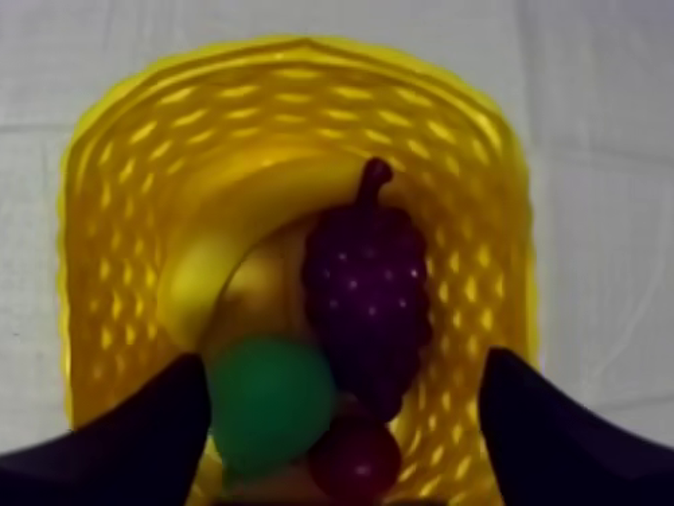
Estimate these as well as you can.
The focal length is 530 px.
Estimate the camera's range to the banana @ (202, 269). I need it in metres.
0.240 metres
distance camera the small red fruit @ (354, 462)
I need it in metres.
0.216 metres
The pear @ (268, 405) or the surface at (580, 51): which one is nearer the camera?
the pear @ (268, 405)
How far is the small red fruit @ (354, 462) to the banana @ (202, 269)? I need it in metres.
0.112 metres
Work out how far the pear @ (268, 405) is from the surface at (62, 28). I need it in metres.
0.252 metres
